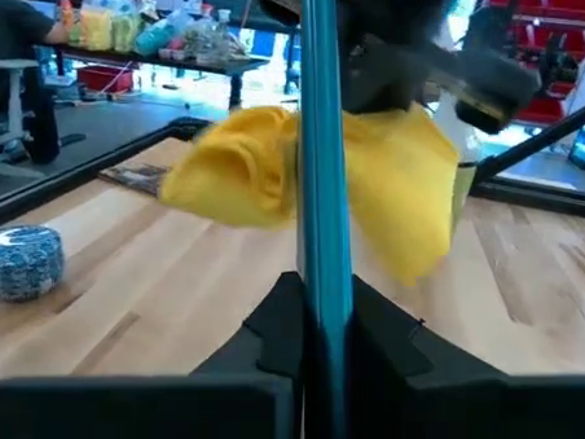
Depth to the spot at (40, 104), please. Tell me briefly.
Measured from the camera, the spot at (40, 104) is 2.49 meters away.
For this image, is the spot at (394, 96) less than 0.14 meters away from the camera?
No
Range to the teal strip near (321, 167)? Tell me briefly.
The teal strip near (321, 167) sits 0.09 meters from the camera.
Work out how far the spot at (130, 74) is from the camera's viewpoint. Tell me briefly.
The spot at (130, 74) appears at a camera distance of 4.75 meters.
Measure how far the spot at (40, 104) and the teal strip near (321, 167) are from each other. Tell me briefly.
The spot at (40, 104) and the teal strip near (321, 167) are 2.92 meters apart.
